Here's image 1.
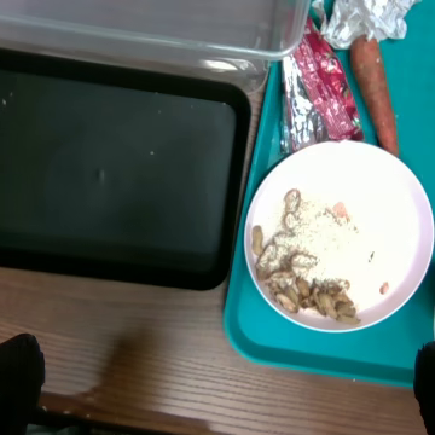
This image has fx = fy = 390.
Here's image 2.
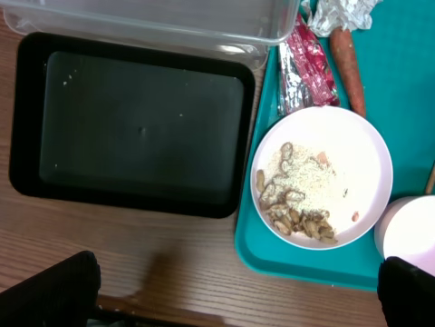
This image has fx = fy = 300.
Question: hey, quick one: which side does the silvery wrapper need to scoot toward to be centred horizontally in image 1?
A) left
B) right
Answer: A

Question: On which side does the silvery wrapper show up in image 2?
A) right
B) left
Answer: A

